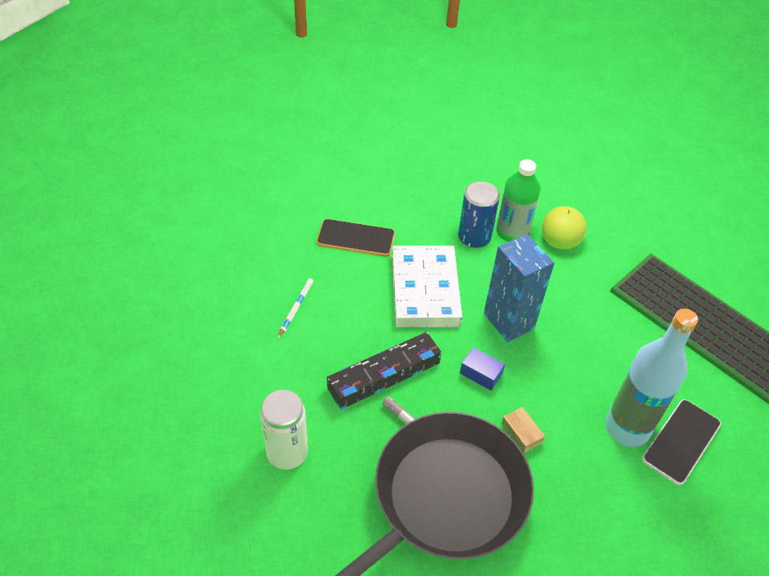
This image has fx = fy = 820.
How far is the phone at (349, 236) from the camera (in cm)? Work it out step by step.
Physical span ≈ 14.3 cm
Opposite edges: (319, 231), (391, 243)
Span in pixels = √((391 - 319)² + (243 - 231)²) = 73 px
Distance from the camera = focal length · physical span / span in pixels = 820 · 14.3 / 73 = 160.6 cm
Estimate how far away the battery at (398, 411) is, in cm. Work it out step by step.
Physical span ≈ 5.5 cm
Opposite edges: (385, 399), (410, 421)
Span in pixels = √((410 - 385)² + (421 - 399)²) = 33 px
Distance from the camera = focal length · physical span / span in pixels = 820 · 5.5 / 33 = 136.7 cm
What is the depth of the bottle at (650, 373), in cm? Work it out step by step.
Physical span ≈ 7.6 cm
Opposite edges: (632, 363), (678, 390)
Span in pixels = √((678 - 632)² + (390 - 363)²) = 53 px
Distance from the camera = focal length · physical span / span in pixels = 820 · 7.6 / 53 = 117.6 cm
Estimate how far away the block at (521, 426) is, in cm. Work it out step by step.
Physical span ≈ 6.5 cm
Opposite edges: (511, 413), (535, 446)
Span in pixels = √((535 - 511)² + (446 - 413)²) = 41 px
Distance from the camera = focal length · physical span / span in pixels = 820 · 6.5 / 41 = 130.0 cm
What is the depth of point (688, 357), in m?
1.448
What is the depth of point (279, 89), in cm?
188.2
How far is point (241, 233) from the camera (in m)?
1.597
